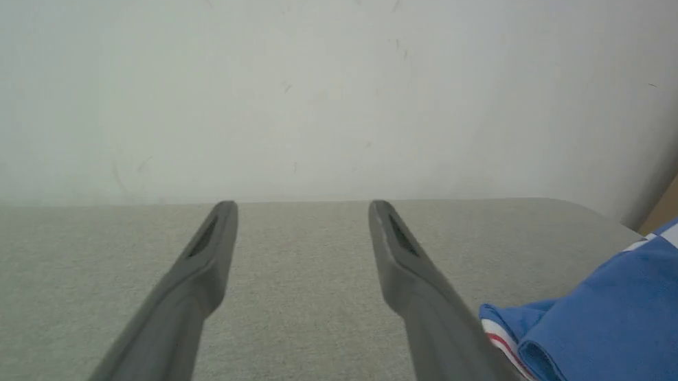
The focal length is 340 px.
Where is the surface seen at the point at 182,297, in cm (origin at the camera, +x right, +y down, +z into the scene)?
(-3.3, 2.3, 7.0)

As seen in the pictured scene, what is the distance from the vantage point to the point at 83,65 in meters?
0.404

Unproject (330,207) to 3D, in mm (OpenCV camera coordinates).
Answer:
(-11, 22, 419)

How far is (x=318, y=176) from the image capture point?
0.594 meters

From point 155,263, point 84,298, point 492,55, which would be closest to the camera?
point 84,298

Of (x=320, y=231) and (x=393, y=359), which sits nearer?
(x=393, y=359)

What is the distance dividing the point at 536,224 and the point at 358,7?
397 mm

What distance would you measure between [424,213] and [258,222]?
218 mm

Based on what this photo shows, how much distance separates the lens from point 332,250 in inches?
12.98

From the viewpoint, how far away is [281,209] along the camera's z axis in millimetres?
395

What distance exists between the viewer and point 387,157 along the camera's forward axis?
24.46 inches

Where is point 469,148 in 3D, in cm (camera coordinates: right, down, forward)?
(25.4, -8.2, 67.3)

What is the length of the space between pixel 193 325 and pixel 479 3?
62.4cm

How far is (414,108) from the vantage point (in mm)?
590

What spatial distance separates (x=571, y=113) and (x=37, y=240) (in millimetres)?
890

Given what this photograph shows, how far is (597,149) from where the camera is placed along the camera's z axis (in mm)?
794

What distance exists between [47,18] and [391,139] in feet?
1.698

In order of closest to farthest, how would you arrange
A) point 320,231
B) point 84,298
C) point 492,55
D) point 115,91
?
point 84,298
point 320,231
point 115,91
point 492,55

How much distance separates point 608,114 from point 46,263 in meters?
0.988

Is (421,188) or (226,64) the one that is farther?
(421,188)

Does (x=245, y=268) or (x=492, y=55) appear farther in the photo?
(x=492, y=55)

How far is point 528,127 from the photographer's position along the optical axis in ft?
2.279

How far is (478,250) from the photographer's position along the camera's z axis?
380 millimetres
